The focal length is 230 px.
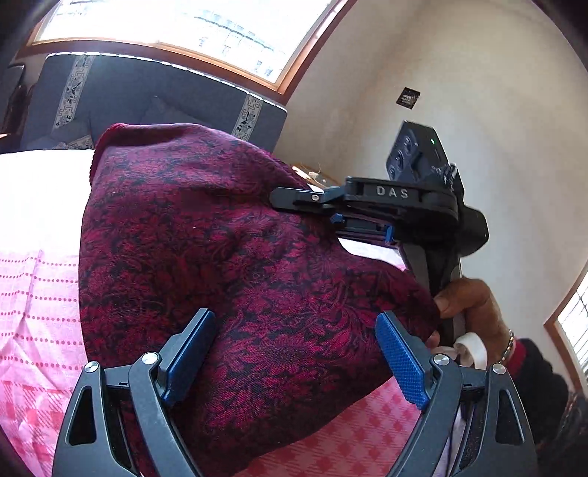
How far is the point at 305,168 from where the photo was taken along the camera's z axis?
5.540 feet

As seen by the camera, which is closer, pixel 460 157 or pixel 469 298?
pixel 469 298

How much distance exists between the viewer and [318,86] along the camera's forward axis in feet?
4.739

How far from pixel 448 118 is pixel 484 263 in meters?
1.040

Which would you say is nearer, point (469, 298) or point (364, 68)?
point (469, 298)

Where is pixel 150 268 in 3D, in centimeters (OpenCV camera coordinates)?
(-7.8, 1.6, 10.5)

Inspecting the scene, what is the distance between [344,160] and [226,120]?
1.110m

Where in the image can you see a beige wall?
[498,109]

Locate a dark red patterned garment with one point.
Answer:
(227, 265)

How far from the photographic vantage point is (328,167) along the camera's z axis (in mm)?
2006

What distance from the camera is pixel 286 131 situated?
158.2 cm

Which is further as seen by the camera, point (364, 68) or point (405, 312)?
point (364, 68)

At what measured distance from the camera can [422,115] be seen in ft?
4.394

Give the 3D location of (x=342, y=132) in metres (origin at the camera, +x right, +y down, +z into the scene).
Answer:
(0.424, -0.949, 1.835)

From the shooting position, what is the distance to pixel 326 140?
5.992ft

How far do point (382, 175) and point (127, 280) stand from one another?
179.0 cm

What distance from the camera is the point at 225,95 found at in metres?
1.008

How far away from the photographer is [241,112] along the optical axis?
44.06 inches

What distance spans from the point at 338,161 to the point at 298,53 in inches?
39.24
